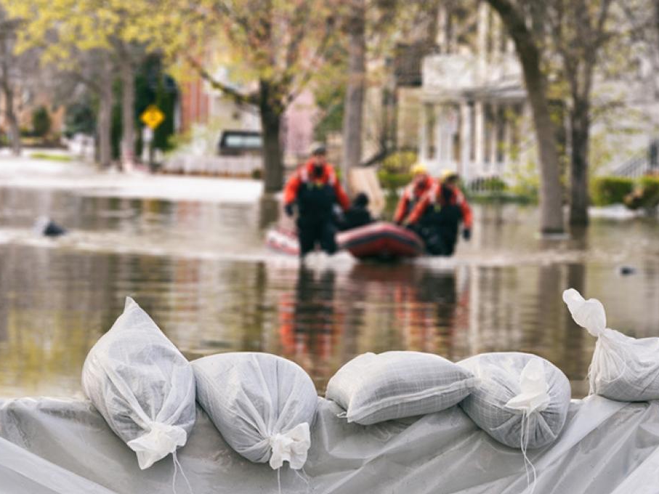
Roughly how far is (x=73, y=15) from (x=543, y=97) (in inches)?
727

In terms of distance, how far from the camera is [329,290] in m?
17.5

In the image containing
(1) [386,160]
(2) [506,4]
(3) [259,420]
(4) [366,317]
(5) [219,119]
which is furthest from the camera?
(5) [219,119]

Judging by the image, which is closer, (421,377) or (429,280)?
(421,377)

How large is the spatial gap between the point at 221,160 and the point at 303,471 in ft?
200

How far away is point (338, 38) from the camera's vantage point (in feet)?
135

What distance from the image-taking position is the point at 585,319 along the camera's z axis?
17.5 ft

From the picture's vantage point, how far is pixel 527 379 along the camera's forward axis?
17.0 feet

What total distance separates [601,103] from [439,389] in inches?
1275

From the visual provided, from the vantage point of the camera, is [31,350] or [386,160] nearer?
[31,350]

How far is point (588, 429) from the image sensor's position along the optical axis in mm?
5387

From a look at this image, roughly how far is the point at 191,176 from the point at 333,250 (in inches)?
1742

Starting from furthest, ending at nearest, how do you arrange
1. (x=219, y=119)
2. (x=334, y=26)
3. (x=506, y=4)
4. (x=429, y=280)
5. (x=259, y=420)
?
(x=219, y=119) > (x=334, y=26) > (x=506, y=4) > (x=429, y=280) > (x=259, y=420)

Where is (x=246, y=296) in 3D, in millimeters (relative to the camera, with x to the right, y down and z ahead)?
(-836, 495, 16500)

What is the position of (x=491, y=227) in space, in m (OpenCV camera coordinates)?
(3.12, -0.37, 31.47)

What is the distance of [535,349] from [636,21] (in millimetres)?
21793

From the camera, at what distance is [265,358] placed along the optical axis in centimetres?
531

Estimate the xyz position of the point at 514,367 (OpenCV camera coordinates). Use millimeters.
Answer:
(617, 402, 5461)

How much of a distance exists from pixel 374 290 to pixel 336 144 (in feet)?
159

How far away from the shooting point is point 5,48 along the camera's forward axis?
262ft

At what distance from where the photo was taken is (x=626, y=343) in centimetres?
553

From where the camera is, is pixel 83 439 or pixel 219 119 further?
pixel 219 119

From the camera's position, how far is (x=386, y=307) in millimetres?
15734
